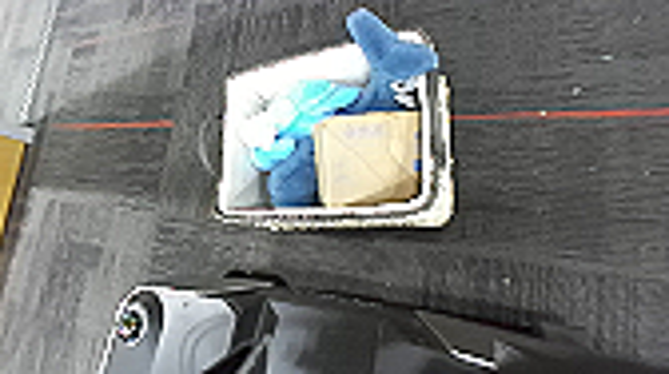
Measured in 3D, the distance from the brown box seen at x=368, y=157 to the basket seen at x=328, y=216 is eleven centimetres.
The basket seen at x=328, y=216 is at a depth of fifty-five centimetres.
Measured in 3D, the distance from the spot at pixel x=61, y=256 to the spot at pixel x=603, y=149 is one hundred forty centimetres.
Measured from the camera, the spot at pixel x=61, y=256 sits behind the spot at pixel x=603, y=149 by fifty-five centimetres.
The distance from the spot at pixel x=105, y=236 to the spot at pixel x=475, y=165 is one hundred one centimetres.
The distance between the camera and the spot at pixel x=185, y=61 comes out to one hundred one centimetres.
Between the spot at pixel x=105, y=236 and the brown box seen at x=368, y=157, the lens is nearest to the brown box seen at x=368, y=157.
